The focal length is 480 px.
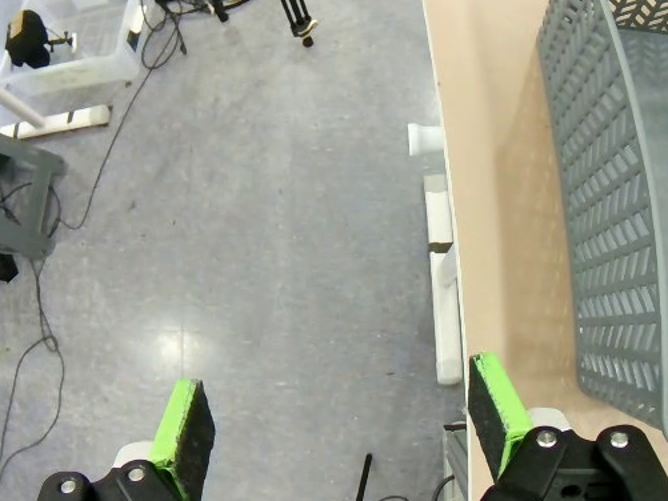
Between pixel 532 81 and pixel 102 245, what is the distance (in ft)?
4.148

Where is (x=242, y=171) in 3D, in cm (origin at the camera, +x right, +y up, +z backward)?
(-24.7, 21.1, -126.3)

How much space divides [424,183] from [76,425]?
1192 millimetres

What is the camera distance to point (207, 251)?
4.064 feet

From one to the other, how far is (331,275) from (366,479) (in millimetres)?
515

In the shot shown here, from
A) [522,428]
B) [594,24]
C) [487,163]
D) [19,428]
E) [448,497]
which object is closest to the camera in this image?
[522,428]

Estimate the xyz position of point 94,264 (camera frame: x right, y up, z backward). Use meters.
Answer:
(-0.693, -0.044, -1.276)

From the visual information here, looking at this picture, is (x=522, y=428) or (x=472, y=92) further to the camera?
(x=472, y=92)

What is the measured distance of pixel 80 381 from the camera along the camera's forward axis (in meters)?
1.228

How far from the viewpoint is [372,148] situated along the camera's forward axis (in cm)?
123.0

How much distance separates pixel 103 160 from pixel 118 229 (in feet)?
0.758

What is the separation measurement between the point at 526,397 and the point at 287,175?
1032 millimetres

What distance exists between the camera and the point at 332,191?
122.5 cm

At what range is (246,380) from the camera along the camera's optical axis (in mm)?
1177

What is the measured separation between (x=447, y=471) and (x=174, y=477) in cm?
115.1

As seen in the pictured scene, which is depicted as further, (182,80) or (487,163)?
(182,80)

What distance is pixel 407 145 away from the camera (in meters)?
1.218

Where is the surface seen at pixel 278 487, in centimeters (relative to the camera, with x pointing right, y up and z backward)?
(-14.5, -60.5, -112.8)

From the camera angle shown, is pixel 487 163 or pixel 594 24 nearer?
pixel 594 24

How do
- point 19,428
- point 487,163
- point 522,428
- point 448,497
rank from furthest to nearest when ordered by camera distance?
point 19,428
point 448,497
point 487,163
point 522,428

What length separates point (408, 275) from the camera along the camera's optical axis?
117.2cm

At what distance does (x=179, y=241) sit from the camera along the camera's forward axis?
4.111ft

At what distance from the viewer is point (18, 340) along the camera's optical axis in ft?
4.175
